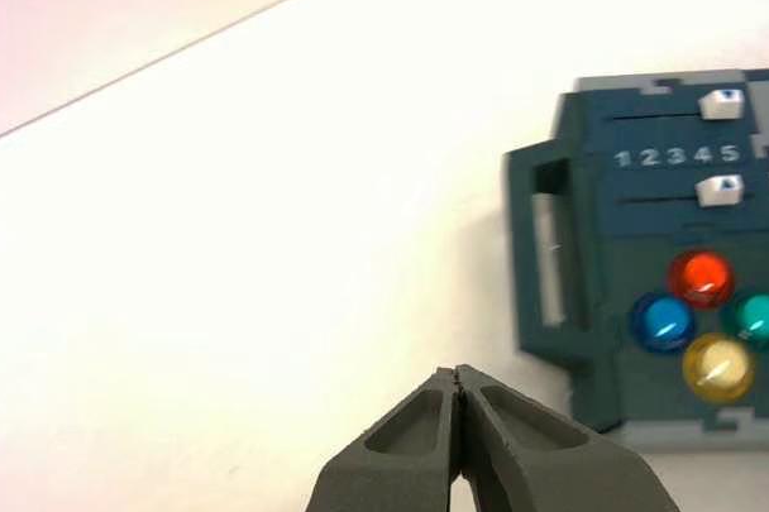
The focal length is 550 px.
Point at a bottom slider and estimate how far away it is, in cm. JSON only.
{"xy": [720, 192], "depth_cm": 28.8}
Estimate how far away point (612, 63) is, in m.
0.444
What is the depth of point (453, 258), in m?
0.396
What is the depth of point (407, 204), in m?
0.414
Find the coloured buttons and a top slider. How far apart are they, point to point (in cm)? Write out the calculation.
Coloured buttons: at (700, 280), depth ≈ 27.8 cm
Top slider: at (722, 105), depth ≈ 30.7 cm
Difference across the image ≈ 10.4 cm
Depth difference = 30.7 - 27.8 = 2.9 cm
Distance = sqrt(difference across the image^2 + depth difference^2) = sqrt(10.4^2 + 2.9^2) = 10.8 cm
